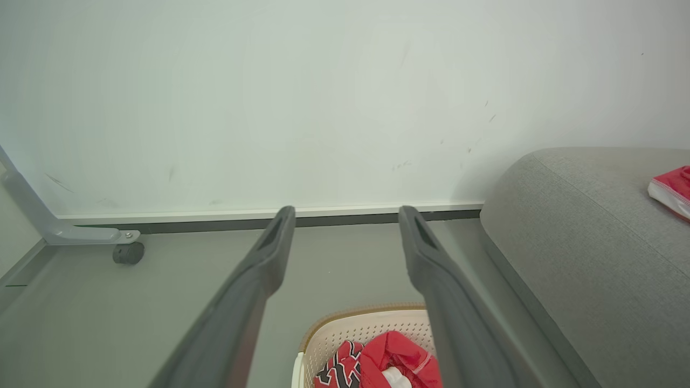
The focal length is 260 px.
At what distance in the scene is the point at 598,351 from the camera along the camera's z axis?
16.22 inches

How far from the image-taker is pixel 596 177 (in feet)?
1.56

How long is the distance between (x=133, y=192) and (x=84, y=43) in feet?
1.09

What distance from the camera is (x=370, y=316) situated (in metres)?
0.45

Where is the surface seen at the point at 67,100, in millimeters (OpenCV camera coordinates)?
(-559, -214, 480)

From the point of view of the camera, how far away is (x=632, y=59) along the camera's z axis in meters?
0.60

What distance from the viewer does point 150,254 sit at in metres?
0.66

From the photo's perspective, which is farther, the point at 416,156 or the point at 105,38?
the point at 416,156

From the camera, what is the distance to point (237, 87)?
1.712 feet

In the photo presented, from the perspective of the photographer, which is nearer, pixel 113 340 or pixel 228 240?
pixel 113 340

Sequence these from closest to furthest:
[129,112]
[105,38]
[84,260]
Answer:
[105,38]
[129,112]
[84,260]

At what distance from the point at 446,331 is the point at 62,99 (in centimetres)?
76.1

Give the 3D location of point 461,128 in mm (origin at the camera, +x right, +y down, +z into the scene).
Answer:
(289, -201, 657)

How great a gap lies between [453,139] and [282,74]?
444 millimetres

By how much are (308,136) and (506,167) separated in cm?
58.1

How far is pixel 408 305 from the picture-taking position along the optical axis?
447 millimetres

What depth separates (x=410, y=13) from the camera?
1.597 ft

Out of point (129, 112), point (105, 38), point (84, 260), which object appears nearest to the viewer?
point (105, 38)

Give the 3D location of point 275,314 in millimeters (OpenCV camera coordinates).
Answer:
(-160, 238, 577)

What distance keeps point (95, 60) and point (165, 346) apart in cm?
56.5

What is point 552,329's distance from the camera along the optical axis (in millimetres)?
501

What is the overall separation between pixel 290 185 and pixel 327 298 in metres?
0.30

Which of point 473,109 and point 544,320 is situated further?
point 473,109
